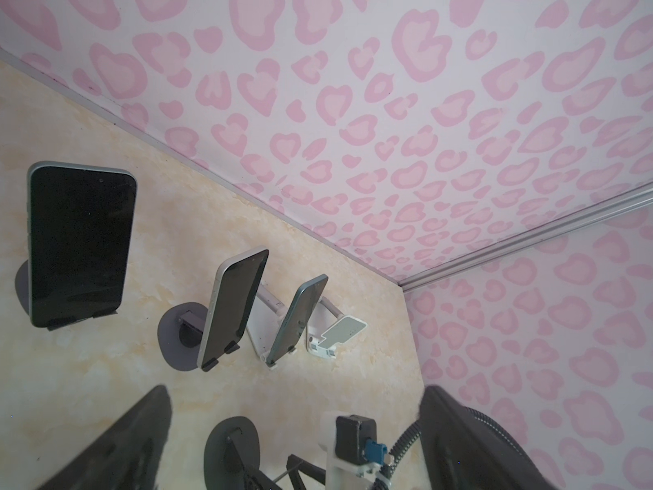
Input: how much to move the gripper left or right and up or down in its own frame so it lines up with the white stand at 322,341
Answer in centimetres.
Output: It's 5 centimetres to the right and 30 centimetres down in the gripper's frame.
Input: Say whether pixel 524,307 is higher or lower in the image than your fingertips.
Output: In the image, pixel 524,307 appears higher than the fingertips.
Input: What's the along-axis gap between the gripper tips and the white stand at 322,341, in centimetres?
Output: That'd be 32 centimetres.
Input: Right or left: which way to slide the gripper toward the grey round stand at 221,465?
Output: The grey round stand at 221,465? left.
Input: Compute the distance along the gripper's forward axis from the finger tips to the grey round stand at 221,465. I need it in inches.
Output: Still 5 inches.
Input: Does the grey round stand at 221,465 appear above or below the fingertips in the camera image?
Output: In the camera image, the grey round stand at 221,465 is below the fingertips.
